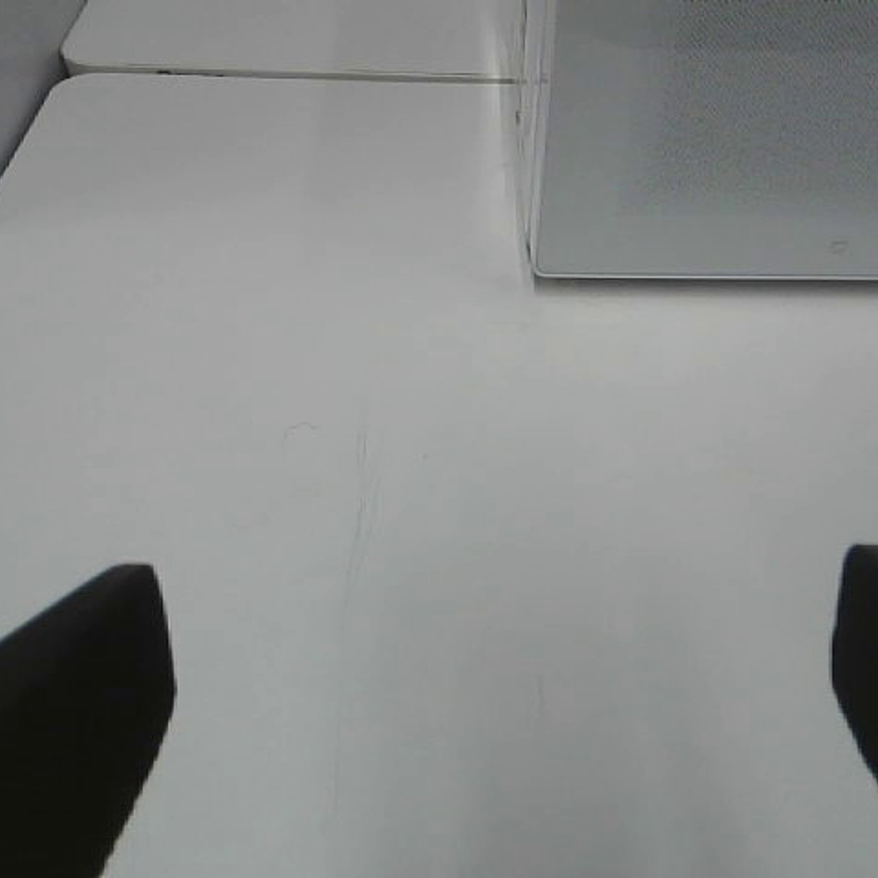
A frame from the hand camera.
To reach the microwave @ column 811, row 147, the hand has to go right.
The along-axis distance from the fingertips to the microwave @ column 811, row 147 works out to 37 centimeters.
